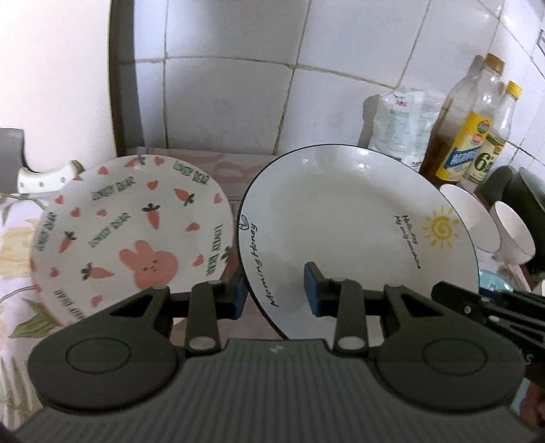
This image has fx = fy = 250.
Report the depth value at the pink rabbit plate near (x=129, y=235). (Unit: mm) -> 210
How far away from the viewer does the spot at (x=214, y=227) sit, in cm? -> 21
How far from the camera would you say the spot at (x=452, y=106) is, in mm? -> 300
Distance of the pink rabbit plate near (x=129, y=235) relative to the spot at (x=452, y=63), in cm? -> 46
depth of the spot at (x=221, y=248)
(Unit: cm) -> 20
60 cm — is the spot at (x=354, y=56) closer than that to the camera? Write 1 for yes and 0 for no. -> 1
